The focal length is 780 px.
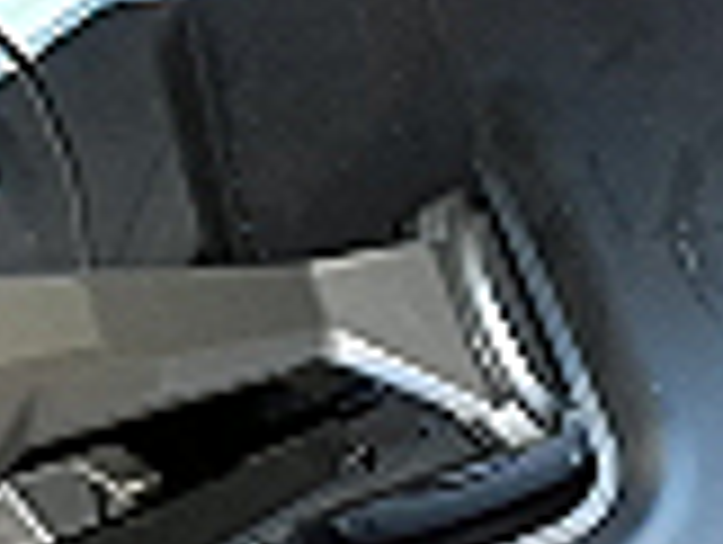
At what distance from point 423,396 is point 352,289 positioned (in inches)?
2.00

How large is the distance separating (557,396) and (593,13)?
20.3 cm

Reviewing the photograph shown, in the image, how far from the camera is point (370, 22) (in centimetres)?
48.0

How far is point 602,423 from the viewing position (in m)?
0.360

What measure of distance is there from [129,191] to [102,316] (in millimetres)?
347

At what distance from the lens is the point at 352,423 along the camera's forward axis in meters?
0.269

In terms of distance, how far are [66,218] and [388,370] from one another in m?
0.333

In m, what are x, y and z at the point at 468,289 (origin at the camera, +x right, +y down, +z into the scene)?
(0.046, 0.008, 0.331)

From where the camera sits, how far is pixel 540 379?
0.338 meters

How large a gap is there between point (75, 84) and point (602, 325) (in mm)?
381

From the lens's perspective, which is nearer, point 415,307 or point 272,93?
point 415,307

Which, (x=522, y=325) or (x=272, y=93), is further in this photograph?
(x=272, y=93)

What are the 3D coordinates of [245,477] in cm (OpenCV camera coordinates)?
(-3.0, 5.5, 21.6)

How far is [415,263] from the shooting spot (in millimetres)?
314

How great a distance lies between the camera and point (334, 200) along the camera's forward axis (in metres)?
0.475

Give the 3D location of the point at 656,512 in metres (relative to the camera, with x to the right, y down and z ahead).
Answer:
(0.141, 0.116, 0.355)

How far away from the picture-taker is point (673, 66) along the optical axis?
37.6 centimetres

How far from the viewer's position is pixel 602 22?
397 millimetres

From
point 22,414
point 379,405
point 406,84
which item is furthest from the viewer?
point 406,84

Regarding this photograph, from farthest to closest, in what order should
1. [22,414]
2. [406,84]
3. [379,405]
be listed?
[406,84] > [379,405] > [22,414]

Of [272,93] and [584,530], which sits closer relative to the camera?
[584,530]

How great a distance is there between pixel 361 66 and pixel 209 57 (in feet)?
0.393

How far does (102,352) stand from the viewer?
184 mm
